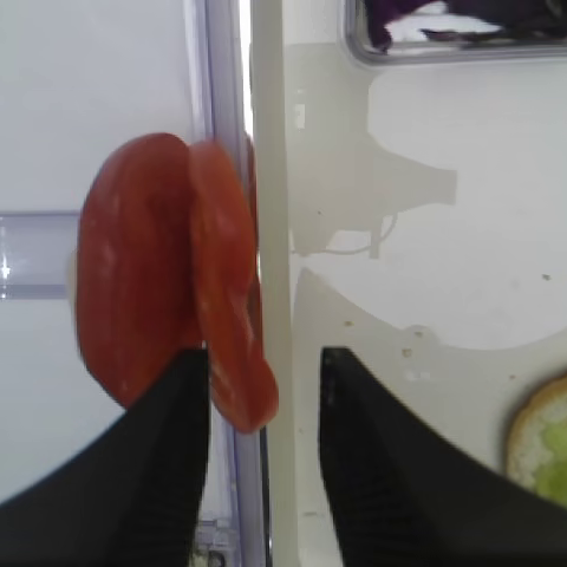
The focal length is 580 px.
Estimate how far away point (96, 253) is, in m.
0.152
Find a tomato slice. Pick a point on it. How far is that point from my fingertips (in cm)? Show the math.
Where the fingertips would meet: pixel (266, 389), depth ≈ 12.1 cm
Tomato slice: pixel (225, 247), depth ≈ 14.9 cm
Forward = object depth − fingertip depth = 14.9 − 12.1 = 2.8 cm
Right of the fingertips ≈ -1.0 cm
Down from the fingertips ≈ -3.0 cm
Total distance = √(forward² + right² + down²) = √(2.8² + (-1.0)² + (-3.0)²) = 4.2 cm
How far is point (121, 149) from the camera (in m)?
0.161
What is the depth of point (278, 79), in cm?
19.4
